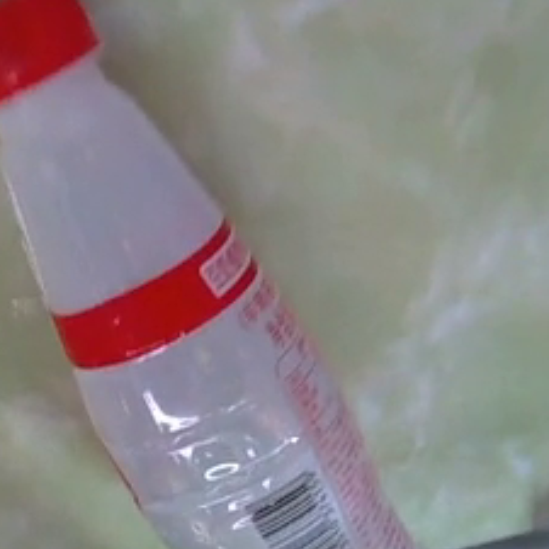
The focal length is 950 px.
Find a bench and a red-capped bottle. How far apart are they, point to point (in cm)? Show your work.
Bench: pixel (538, 66), depth ≈ 25.3 cm
Red-capped bottle: pixel (200, 433), depth ≈ 21.2 cm
Gap in the image plane ≈ 13.0 cm
Depth gap = 25.3 − 21.2 = 4.1 cm
Total distance = √(gap in the image plane² + depth gap²) = √(13.0² + 4.1²) = 13.6 cm
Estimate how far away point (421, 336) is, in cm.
27.9
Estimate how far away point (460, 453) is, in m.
0.304
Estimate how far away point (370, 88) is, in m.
0.240
